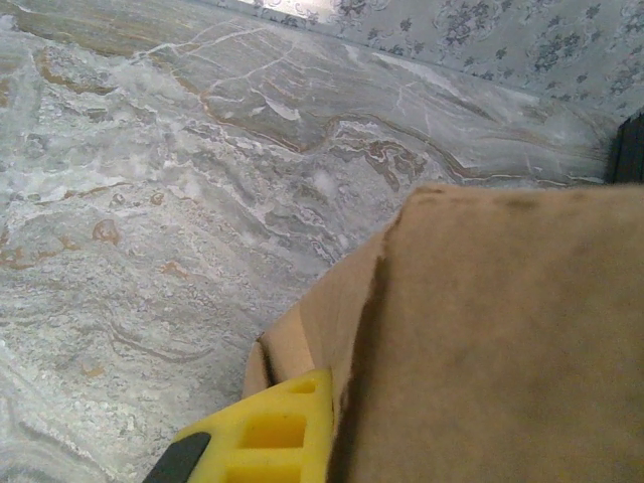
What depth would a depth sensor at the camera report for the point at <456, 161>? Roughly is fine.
339 mm
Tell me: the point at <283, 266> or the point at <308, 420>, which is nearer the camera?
the point at <308, 420>
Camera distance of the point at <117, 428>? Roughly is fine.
178 mm
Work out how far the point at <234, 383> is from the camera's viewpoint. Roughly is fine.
202 mm
